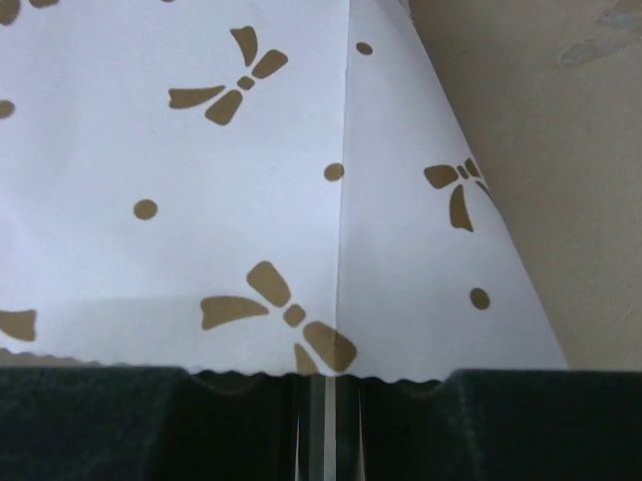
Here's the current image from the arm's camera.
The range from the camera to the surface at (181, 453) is 3.2cm.
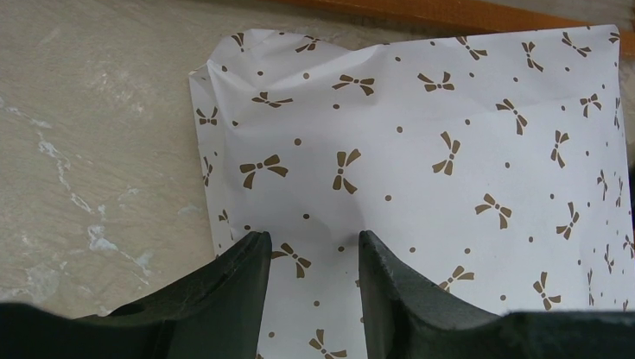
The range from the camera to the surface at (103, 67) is 19.6cm.
